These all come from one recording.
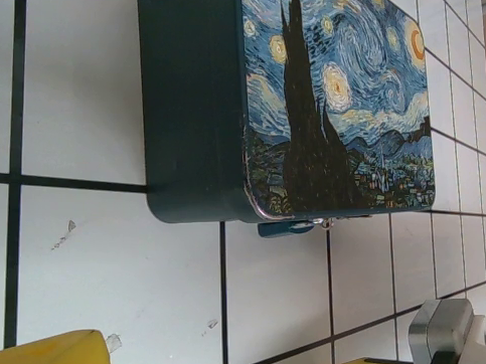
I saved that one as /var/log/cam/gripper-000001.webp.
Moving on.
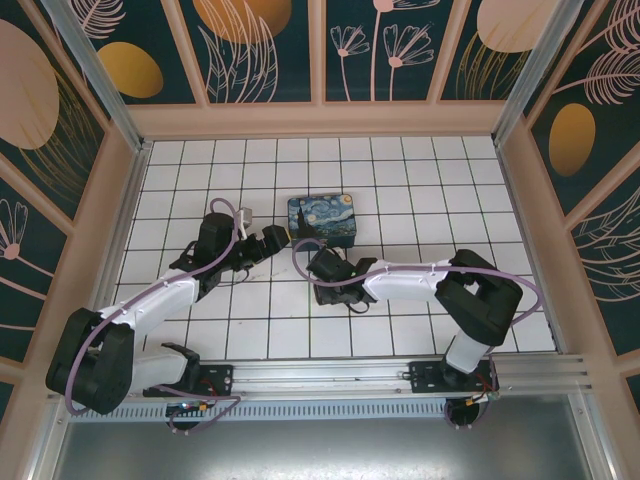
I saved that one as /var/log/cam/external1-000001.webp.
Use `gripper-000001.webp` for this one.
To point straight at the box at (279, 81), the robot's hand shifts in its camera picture up.
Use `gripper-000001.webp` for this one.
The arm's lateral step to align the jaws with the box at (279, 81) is 9 mm left.
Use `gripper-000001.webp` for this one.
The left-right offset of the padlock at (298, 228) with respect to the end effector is 2 mm left.
